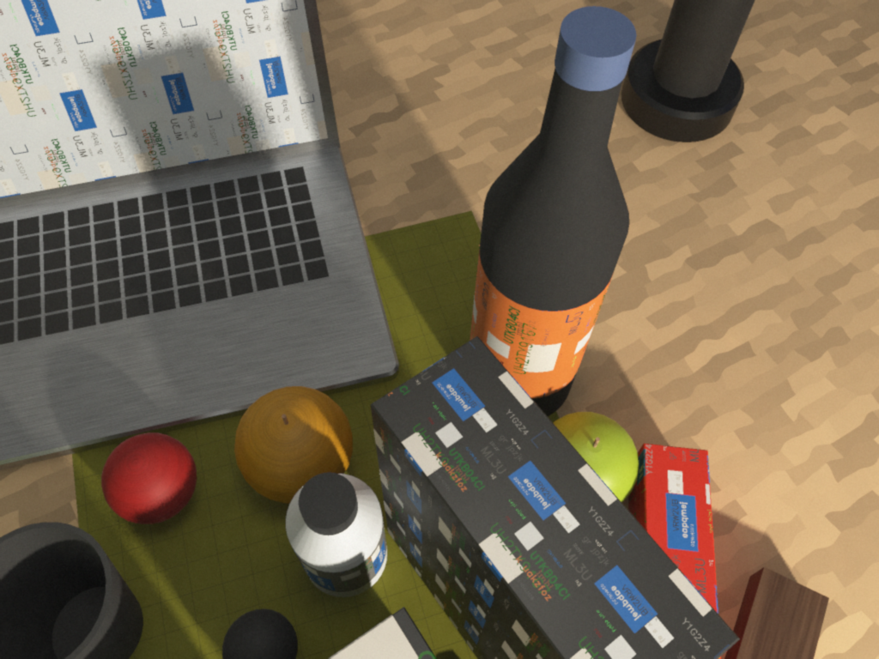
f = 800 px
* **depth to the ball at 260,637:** 44.4 cm
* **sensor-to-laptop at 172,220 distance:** 62.3 cm
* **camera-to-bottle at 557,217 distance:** 37.7 cm
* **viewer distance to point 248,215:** 62.7 cm
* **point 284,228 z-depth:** 62.1 cm
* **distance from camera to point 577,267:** 39.4 cm
